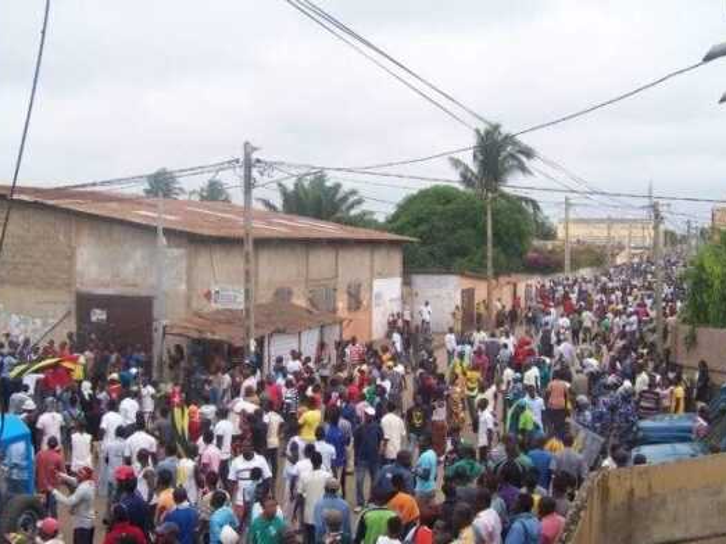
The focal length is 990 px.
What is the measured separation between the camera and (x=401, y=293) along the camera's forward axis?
36.5 meters

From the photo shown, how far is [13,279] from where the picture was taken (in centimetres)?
2441

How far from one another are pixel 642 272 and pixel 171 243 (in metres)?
54.3

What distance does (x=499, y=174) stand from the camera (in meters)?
41.1

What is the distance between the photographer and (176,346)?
68.9 feet

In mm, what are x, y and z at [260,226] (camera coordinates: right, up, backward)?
(-2855, 1254, -27576)

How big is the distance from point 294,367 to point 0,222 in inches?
424

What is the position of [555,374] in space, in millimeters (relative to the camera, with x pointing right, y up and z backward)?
(2998, -1586, -15544)

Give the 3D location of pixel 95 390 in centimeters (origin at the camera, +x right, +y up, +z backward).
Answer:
(-410, -181, -1511)

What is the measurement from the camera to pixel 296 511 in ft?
33.6

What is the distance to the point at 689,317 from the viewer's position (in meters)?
24.6

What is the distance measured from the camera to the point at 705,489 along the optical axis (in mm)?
9706

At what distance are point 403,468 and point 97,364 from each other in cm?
1072

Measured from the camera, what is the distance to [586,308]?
36347 mm

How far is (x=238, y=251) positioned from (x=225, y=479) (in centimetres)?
1342

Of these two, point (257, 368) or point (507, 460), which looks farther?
point (257, 368)

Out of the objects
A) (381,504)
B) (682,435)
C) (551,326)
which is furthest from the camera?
(551,326)

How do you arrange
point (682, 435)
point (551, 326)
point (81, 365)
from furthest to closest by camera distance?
point (551, 326) > point (81, 365) > point (682, 435)

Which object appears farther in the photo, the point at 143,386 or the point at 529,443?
the point at 143,386

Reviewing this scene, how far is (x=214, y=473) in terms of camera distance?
9.12m

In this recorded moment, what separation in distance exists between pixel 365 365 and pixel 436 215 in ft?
98.6

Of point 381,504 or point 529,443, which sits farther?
point 529,443

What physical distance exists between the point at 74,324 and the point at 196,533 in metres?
16.3
